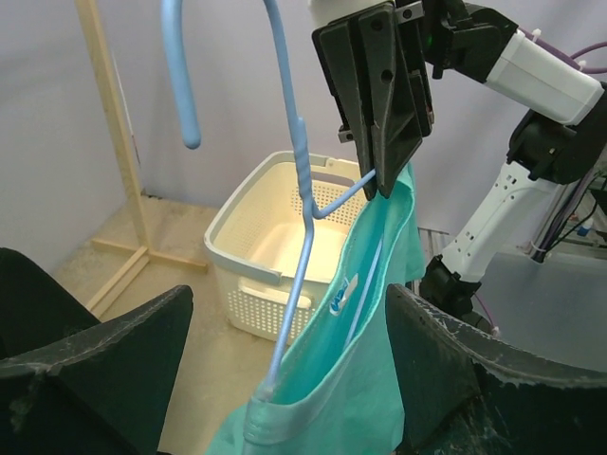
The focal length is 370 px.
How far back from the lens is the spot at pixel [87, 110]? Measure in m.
The camera sees the spot at pixel [87, 110] at a depth of 0.784 metres.
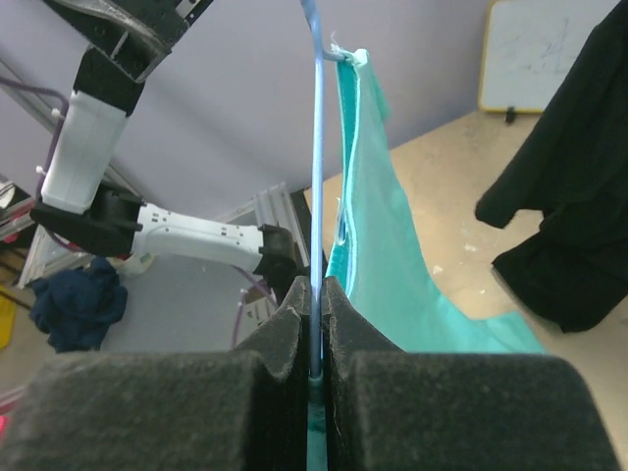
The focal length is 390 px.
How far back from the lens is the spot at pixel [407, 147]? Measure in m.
The camera sees the spot at pixel [407, 147] at a depth of 0.879 metres.
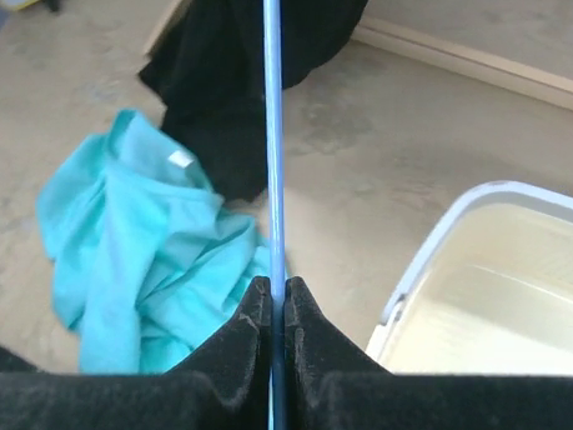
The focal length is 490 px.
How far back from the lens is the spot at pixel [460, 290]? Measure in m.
The camera sees the spot at pixel [460, 290] at a depth of 0.525 metres.
